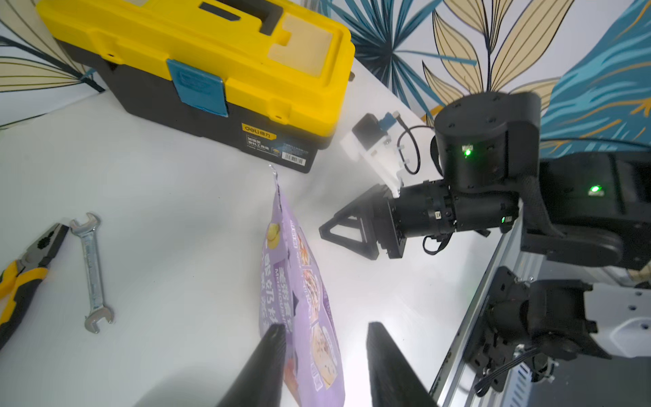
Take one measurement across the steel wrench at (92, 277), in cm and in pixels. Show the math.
Real size: about 12.4 cm
Opposite edges: (84, 223), (99, 319)
Apparent size = sqrt((99 - 84)^2 + (319 - 223)^2) = 97 px
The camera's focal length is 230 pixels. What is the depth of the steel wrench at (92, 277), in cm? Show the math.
Depth = focal length * real size / apparent size = 230 * 12.4 / 97 = 29.4 cm
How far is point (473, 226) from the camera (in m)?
0.230
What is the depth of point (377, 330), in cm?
8.7
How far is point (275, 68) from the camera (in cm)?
27.0
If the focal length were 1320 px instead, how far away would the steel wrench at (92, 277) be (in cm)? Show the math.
Depth = focal length * real size / apparent size = 1320 * 12.4 / 97 = 168.7 cm
